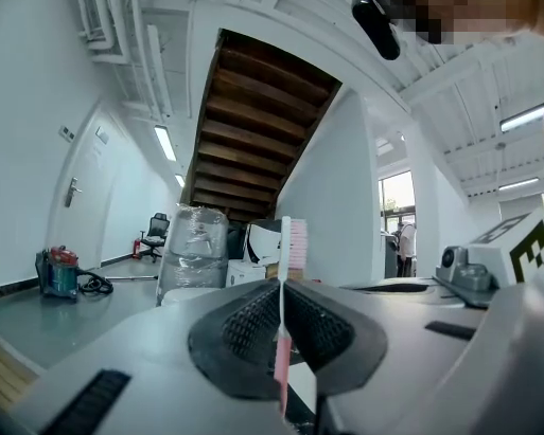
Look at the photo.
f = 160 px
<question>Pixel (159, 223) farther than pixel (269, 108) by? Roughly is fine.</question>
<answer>I'd say 2.3 m.</answer>
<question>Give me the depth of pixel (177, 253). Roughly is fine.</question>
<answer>1.2 m or so.</answer>
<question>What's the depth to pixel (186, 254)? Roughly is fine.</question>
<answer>The camera is 1.3 m from pixel (186, 254).</answer>
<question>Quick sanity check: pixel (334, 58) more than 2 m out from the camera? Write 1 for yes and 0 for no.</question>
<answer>0</answer>
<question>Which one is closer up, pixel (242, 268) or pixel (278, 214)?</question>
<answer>Pixel (242, 268) is the nearer one.</answer>
